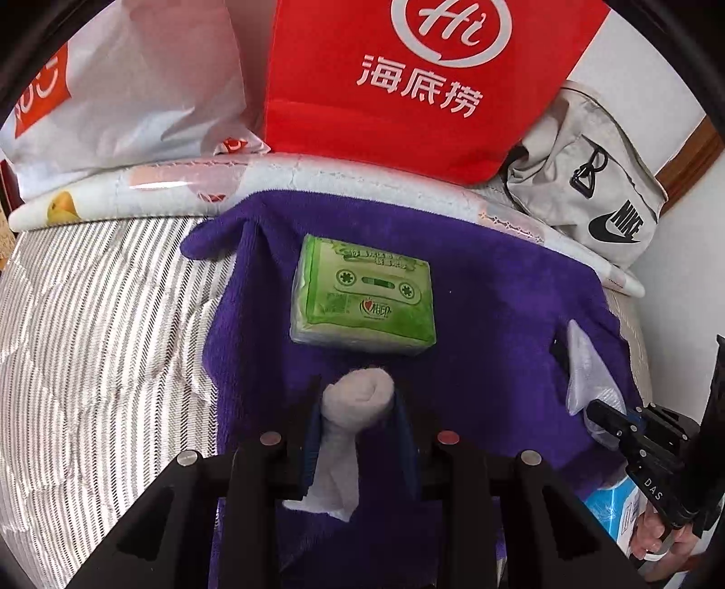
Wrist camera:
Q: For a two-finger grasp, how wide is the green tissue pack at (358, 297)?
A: About 74 millimetres, judging by the image.
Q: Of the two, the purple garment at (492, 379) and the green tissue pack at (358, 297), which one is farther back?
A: The purple garment is deeper.
